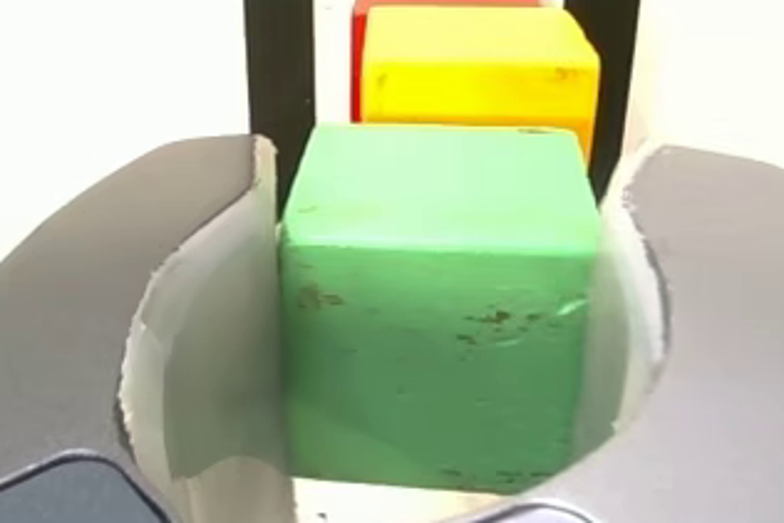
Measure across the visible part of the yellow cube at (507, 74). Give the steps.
Real size ≈ 4.2 cm
Endpoints: (363, 45), (596, 93)
Size in pixels = sqrt((596 - 363)^2 + (93 - 45)^2) = 238 px
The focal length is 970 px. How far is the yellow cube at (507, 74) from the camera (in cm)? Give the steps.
Distance from the camera = focal length * real size / size in pixels = 970 * 4.2 / 238 = 17.1 cm
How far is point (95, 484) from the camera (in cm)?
7.1
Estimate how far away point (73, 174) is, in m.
0.276
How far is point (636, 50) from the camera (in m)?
0.241
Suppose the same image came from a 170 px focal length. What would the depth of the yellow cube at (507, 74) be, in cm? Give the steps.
Distance from the camera = focal length * real size / size in pixels = 170 * 4.2 / 238 = 3.0 cm
